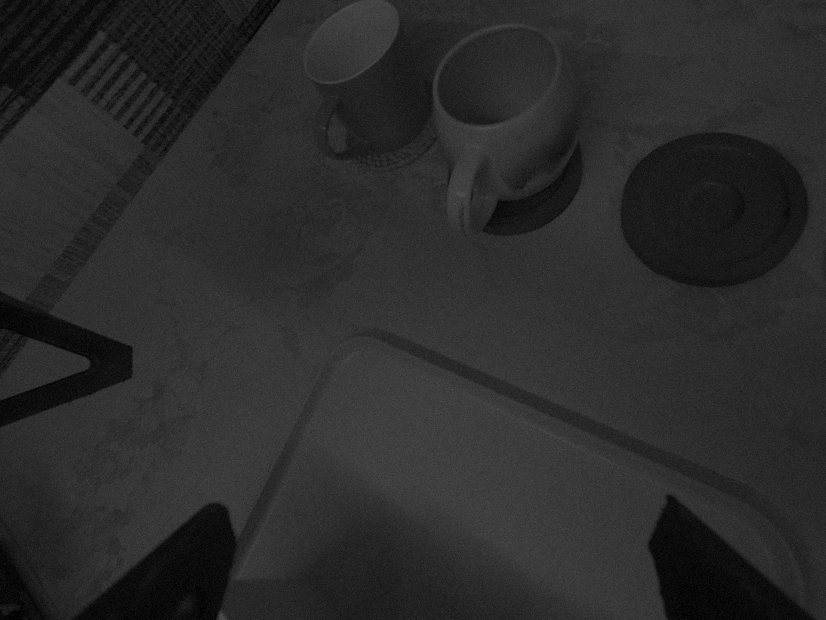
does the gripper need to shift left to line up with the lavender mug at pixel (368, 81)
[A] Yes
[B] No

A

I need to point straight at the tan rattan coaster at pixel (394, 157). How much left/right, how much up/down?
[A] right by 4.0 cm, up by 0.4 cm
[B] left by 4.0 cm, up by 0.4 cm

B

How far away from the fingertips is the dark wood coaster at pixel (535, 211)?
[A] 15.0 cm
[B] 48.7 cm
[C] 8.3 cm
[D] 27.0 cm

D

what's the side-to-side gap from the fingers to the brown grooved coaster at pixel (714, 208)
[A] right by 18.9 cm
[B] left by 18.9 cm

A

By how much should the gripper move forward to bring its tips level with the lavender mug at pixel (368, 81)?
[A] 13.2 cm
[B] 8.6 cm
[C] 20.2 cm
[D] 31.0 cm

D

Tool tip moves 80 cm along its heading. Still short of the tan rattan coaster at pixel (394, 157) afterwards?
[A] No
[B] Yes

A

